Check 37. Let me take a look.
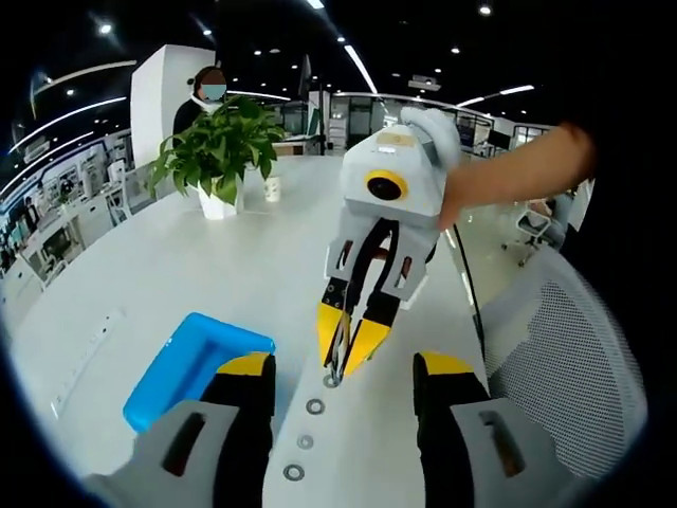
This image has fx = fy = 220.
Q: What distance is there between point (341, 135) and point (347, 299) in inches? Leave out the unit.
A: 247.5
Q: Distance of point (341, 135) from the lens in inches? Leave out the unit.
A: 216.9
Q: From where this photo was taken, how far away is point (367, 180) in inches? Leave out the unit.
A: 5.4
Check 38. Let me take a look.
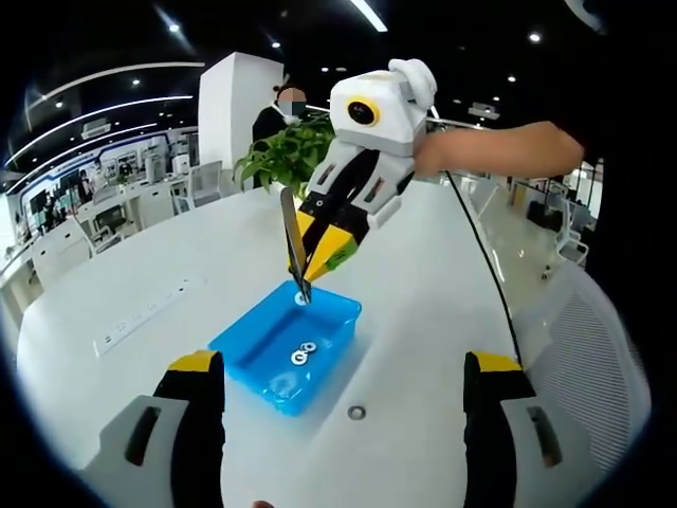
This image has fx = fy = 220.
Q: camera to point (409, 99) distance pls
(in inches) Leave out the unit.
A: 5.4
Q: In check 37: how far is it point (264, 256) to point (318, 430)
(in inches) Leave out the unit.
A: 12.9
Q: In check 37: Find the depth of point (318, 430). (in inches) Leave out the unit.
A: 6.6
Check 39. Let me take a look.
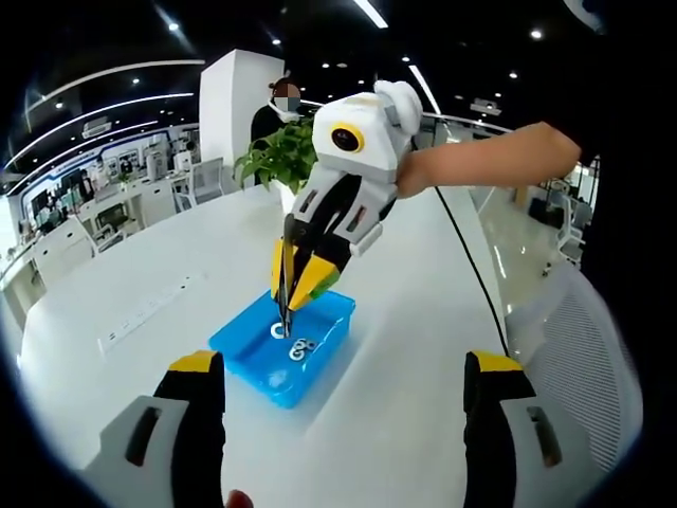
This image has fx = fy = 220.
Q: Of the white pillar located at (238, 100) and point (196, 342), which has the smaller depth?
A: point (196, 342)
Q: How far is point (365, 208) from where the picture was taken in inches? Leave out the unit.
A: 7.1
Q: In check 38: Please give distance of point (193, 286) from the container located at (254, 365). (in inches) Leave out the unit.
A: 9.6
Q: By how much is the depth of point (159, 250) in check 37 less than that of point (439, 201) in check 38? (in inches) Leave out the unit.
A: 24.9
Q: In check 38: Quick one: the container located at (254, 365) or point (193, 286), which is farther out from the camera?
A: point (193, 286)
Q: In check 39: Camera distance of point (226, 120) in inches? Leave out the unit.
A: 93.7
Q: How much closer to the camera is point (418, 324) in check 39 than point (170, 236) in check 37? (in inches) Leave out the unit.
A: 6.3
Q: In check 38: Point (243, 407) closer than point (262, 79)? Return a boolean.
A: true
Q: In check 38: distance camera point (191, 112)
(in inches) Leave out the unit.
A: 138.0
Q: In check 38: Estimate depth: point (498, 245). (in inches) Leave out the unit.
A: 99.7
